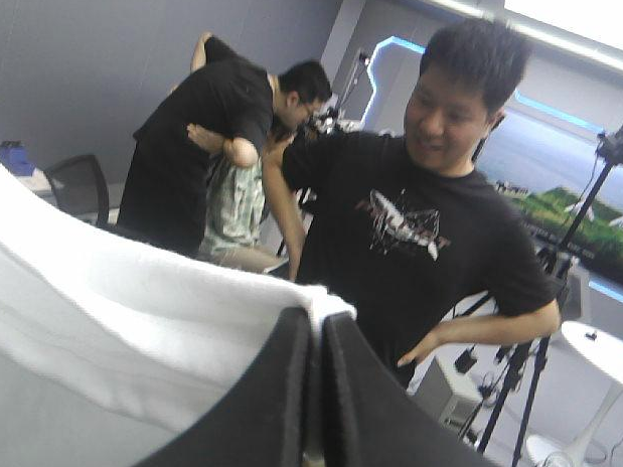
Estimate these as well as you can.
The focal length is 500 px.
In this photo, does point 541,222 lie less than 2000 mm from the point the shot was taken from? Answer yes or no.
no
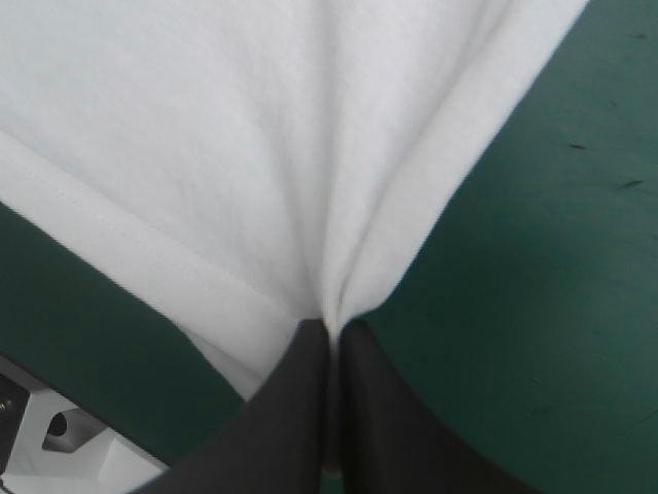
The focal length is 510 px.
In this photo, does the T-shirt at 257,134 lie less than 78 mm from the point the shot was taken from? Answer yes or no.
no
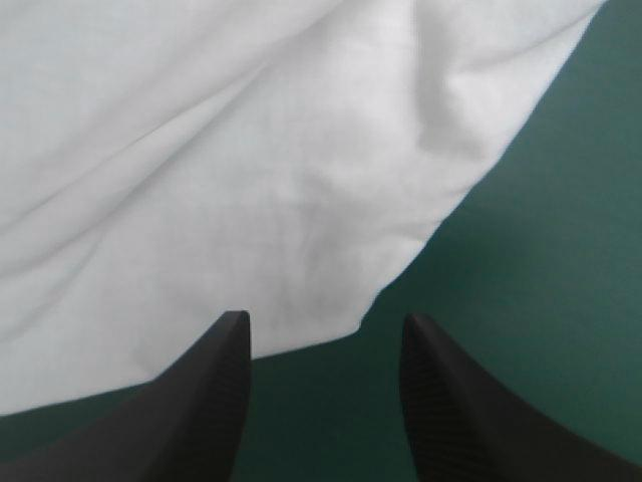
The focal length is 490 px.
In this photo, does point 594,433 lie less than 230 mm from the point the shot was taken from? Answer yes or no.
yes
